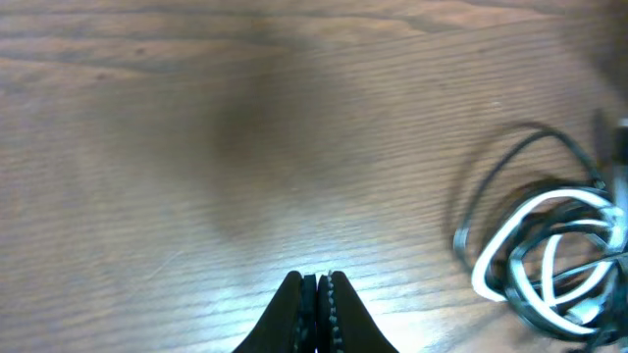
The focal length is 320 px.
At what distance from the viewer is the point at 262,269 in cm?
18.7

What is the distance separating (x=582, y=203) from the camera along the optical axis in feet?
0.699

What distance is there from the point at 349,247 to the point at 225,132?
10.1 centimetres

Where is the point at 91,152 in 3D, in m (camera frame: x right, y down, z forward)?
(-0.127, -0.014, 0.178)

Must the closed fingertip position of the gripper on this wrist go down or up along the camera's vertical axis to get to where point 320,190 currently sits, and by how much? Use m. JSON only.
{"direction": "up", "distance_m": 0.026}

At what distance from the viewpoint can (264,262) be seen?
187mm

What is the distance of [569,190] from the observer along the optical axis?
214 millimetres

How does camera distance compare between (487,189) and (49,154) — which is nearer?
(49,154)

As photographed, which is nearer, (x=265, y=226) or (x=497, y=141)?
(x=265, y=226)

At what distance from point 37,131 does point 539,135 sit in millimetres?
308

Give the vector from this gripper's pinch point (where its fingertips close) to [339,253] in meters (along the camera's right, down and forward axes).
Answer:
(0.015, 0.012, 0.097)

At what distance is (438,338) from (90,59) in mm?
266

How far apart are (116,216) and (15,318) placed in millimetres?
73

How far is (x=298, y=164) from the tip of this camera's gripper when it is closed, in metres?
0.106

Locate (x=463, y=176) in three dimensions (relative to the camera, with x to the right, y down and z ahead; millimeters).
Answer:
(95, 0, 205)

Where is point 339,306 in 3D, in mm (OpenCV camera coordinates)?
(5, 29, 71)

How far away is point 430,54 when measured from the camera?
207 millimetres

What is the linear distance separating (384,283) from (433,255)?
1.42 inches

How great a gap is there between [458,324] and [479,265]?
3.9cm

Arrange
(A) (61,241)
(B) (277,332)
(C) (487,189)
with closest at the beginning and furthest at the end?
(B) (277,332) → (A) (61,241) → (C) (487,189)

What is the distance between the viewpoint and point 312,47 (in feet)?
0.646

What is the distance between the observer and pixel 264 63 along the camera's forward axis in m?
0.193

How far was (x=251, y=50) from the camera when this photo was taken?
192 mm

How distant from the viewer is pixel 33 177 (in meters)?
0.173

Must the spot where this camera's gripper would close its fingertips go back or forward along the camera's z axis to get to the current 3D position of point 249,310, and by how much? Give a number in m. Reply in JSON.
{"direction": "forward", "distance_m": 0.089}

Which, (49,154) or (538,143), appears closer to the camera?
(49,154)

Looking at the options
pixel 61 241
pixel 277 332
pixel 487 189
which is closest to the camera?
pixel 277 332
